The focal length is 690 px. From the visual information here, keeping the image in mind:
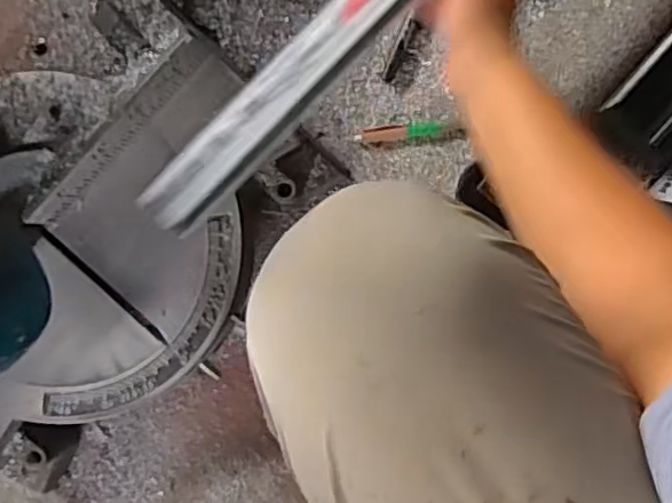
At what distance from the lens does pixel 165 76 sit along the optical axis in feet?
2.04

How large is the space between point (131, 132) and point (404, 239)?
0.44 meters

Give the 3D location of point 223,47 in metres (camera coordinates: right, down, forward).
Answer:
(-0.113, -0.210, 0.742)

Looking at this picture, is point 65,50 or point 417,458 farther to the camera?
point 65,50

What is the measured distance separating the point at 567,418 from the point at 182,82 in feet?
1.63

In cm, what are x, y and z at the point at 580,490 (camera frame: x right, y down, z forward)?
(10.1, 9.9, 27.2)

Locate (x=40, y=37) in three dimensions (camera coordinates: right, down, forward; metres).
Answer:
(-0.302, -0.220, 0.760)

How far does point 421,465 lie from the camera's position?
0.895 ft

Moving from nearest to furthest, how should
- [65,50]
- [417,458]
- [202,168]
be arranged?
1. [417,458]
2. [202,168]
3. [65,50]

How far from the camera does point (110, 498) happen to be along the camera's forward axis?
30.85 inches

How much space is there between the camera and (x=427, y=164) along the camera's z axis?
0.73 meters

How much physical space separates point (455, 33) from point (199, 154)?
8.86 inches

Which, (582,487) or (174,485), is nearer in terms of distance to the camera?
(582,487)

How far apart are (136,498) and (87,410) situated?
14.7 centimetres

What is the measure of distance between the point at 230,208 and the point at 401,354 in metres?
0.43

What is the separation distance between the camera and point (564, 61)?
713mm

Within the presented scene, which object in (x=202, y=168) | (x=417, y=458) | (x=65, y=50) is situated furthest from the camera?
(x=65, y=50)

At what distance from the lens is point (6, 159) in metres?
0.66

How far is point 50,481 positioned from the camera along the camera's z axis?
0.77 metres

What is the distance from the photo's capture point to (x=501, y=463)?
0.27m

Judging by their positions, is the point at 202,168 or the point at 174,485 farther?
the point at 174,485

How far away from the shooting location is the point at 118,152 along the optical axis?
2.160ft

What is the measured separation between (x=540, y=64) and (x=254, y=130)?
0.33 meters
